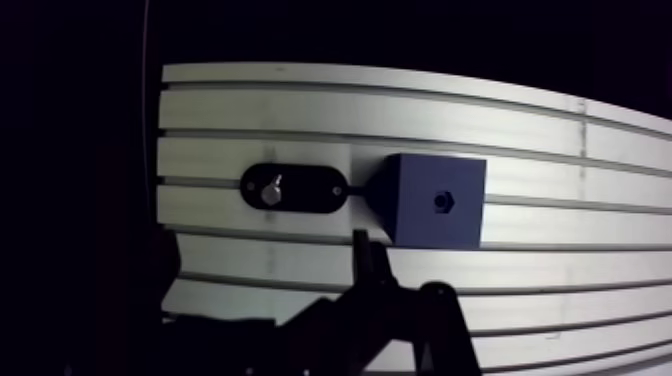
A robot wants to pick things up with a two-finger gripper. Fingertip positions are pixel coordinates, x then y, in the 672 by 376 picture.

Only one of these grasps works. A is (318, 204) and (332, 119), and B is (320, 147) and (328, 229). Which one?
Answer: B

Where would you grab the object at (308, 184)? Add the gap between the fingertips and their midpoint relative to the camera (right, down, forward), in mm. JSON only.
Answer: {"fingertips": [[309, 230], [322, 145]], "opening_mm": 83, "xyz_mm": [-16, -10, 369]}

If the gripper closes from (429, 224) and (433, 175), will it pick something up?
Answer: No

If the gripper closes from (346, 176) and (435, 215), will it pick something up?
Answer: No

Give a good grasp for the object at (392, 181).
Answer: [[427, 248], [434, 150]]

